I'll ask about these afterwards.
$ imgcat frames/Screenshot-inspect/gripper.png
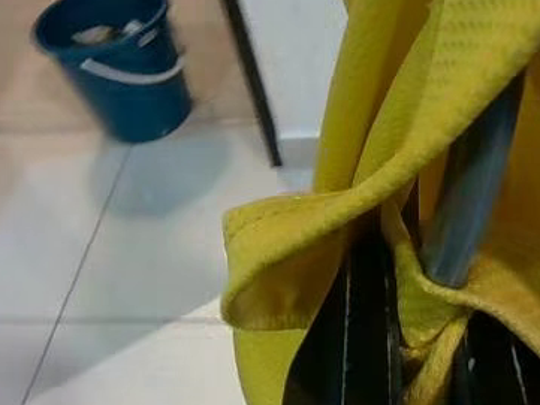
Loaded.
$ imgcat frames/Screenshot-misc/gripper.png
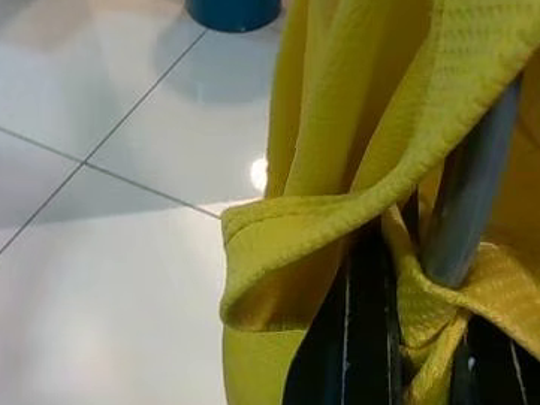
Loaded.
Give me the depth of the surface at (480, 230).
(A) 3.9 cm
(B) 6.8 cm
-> B
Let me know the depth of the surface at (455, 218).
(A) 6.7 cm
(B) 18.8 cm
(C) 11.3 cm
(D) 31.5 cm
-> A
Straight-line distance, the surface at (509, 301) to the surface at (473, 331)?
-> 0.7 cm
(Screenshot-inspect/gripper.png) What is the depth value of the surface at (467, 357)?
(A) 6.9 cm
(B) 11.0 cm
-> A
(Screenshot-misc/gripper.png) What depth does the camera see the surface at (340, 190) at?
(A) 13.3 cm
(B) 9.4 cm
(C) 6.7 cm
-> B
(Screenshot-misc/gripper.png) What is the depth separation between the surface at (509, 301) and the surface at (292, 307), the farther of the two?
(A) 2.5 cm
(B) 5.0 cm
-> A
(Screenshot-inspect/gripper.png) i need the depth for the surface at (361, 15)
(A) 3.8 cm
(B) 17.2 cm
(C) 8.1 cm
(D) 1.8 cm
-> C
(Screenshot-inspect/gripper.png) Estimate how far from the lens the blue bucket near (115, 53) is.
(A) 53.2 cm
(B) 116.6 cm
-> B
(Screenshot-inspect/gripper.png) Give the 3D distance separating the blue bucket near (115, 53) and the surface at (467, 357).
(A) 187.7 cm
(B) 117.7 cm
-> B
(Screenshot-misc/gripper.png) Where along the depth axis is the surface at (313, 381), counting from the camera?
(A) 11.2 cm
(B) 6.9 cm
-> B
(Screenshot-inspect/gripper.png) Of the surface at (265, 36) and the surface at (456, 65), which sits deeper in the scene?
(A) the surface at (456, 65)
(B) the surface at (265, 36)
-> B
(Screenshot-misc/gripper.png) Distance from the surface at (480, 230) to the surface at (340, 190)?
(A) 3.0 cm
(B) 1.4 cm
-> A
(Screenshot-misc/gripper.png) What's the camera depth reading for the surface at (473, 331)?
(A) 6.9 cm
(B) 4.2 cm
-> A
